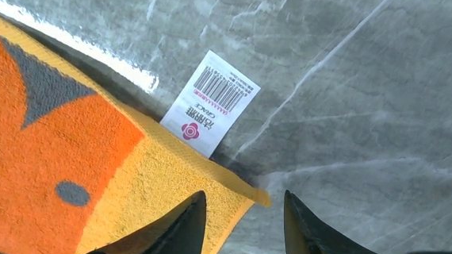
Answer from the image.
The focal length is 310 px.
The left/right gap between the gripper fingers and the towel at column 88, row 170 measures 91 millimetres left.
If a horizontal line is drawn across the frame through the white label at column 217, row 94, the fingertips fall below it.
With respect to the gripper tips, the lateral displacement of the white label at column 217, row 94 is 13 millimetres left.
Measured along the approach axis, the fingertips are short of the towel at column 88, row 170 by 28 millimetres.
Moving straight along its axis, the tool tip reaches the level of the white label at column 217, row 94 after 43 millimetres.
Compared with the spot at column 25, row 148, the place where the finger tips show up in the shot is lower.
